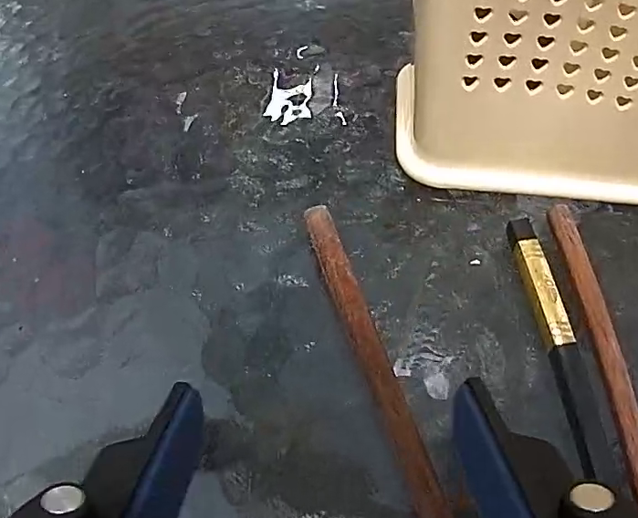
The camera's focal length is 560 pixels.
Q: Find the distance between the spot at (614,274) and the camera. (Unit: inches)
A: Approx. 5.8 in.
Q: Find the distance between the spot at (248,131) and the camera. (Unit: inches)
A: Approx. 7.3 in.
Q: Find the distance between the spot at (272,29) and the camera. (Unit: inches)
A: Approx. 8.9 in.
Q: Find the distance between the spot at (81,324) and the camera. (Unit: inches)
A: Approx. 5.7 in.
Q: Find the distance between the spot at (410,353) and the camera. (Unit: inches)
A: Approx. 5.4 in.
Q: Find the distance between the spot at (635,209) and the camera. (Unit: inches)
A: Approx. 6.3 in.
